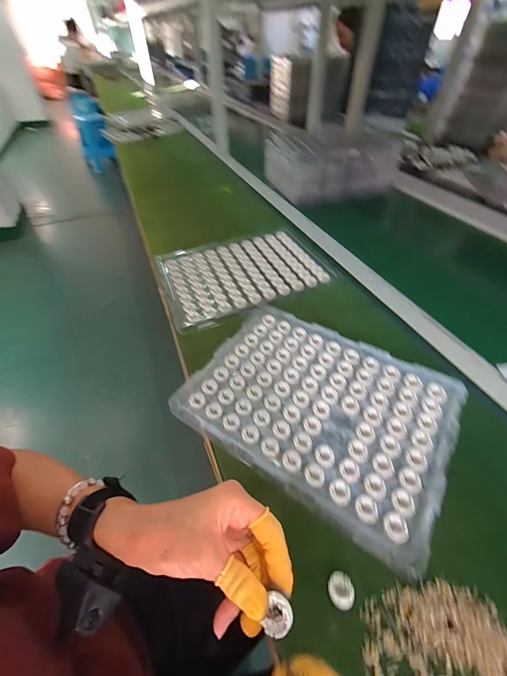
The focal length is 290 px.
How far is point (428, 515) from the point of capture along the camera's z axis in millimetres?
308

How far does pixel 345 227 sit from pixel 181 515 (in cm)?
102.6

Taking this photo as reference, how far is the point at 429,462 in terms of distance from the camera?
13.67 inches

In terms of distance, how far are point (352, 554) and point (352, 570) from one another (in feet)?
0.042

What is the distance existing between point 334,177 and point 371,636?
961 mm

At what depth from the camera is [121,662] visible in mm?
300

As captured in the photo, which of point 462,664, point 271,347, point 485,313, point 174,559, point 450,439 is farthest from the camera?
point 485,313

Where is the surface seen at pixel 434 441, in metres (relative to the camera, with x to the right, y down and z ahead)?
(0.227, 0.131, 0.362)

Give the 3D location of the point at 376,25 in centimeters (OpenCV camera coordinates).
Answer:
(42.9, -108.4, 101.0)

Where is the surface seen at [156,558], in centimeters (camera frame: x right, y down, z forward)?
(-6.8, 15.4, 20.2)

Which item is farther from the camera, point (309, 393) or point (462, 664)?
point (309, 393)

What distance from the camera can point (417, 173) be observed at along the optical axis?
1053 millimetres

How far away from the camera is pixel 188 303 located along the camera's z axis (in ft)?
1.869

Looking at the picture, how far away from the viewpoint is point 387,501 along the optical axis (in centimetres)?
32.2

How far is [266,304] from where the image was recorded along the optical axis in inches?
22.05

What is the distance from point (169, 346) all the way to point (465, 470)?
1.361 meters

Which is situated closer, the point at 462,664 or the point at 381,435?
the point at 462,664

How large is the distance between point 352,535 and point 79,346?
1.540m

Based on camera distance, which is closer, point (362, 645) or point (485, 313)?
point (362, 645)

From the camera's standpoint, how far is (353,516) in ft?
1.031

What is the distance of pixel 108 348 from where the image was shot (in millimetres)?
1483

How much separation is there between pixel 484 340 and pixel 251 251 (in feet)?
2.711

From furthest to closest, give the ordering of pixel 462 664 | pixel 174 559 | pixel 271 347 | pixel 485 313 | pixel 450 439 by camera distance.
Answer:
pixel 485 313
pixel 271 347
pixel 450 439
pixel 462 664
pixel 174 559
